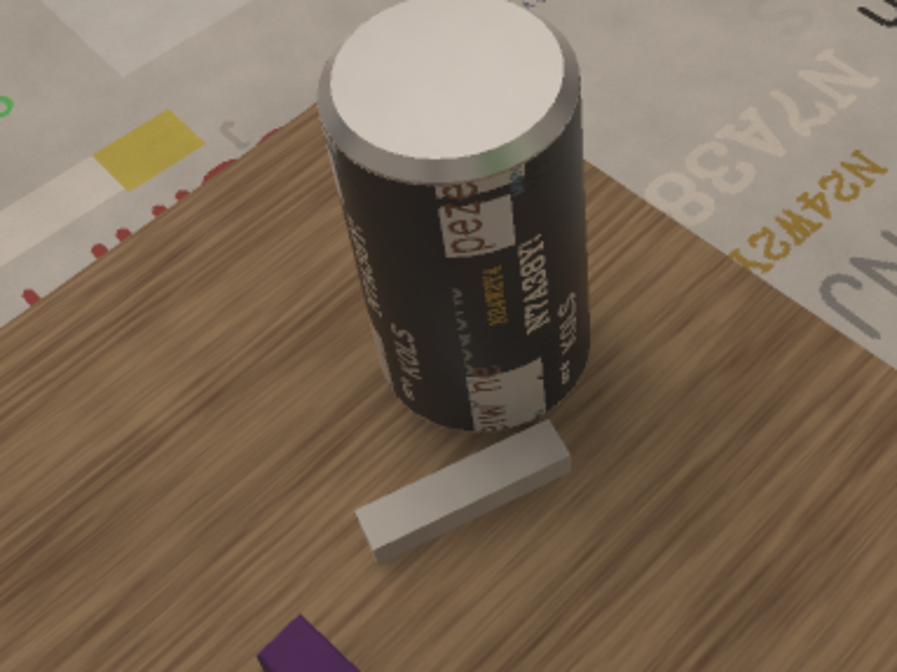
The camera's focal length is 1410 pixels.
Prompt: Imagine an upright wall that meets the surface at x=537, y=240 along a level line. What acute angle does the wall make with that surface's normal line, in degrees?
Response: 90

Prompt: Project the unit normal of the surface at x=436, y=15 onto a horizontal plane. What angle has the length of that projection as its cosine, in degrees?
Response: 90

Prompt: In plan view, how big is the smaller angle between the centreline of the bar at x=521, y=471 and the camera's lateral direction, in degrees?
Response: 25

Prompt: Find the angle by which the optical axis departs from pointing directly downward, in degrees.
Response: 35

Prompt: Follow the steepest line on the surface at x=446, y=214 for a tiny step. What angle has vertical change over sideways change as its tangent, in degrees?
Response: 90

